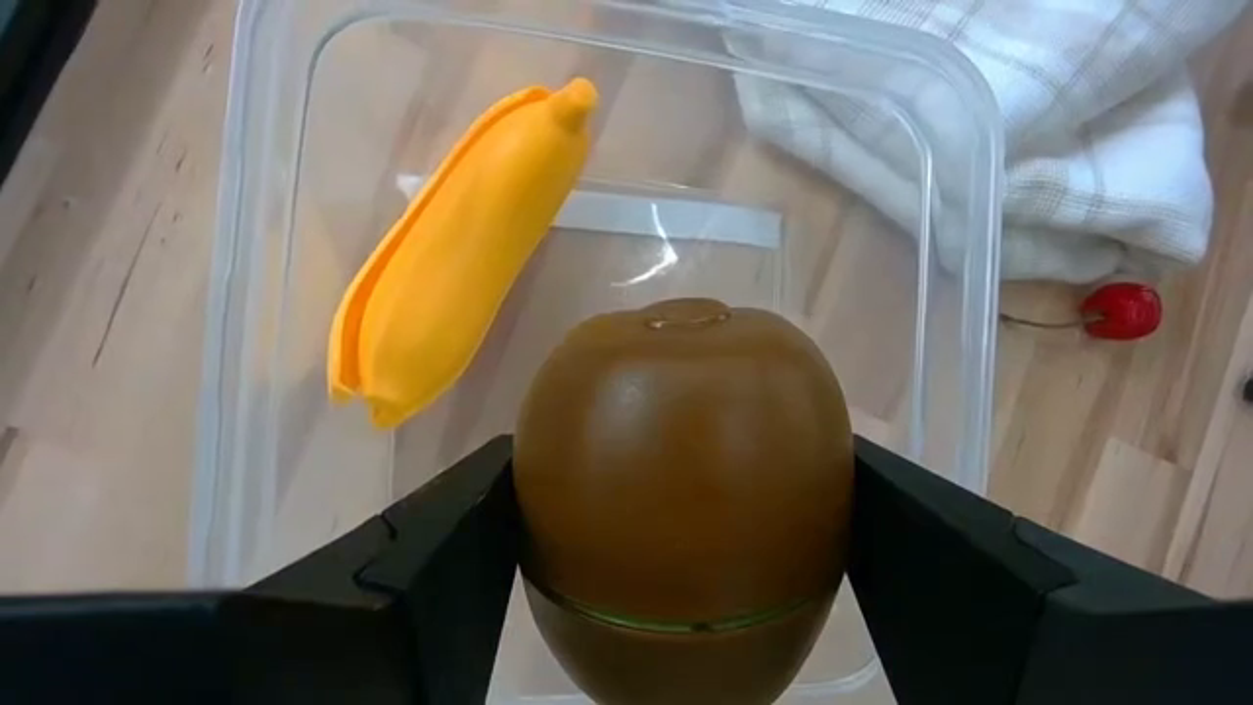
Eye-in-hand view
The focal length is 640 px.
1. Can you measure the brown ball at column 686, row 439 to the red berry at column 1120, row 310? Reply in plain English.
They're about 22.9 centimeters apart.
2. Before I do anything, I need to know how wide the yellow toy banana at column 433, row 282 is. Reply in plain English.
Best guess: 3.2 centimeters.
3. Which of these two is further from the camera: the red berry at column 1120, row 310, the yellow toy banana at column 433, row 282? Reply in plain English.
The red berry is further.
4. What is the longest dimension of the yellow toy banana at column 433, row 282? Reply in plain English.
Roughly 8.9 centimeters.
